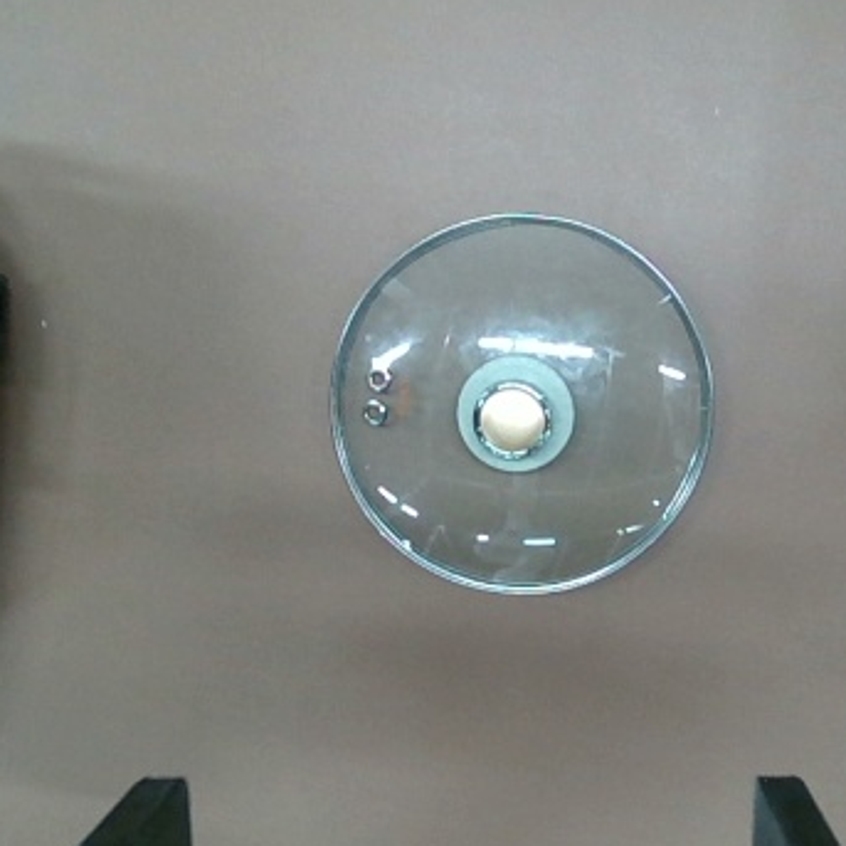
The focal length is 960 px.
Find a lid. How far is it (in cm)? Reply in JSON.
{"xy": [524, 383], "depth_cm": 56.3}
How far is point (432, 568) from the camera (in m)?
0.61
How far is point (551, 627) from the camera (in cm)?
62.0
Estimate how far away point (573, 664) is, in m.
0.62
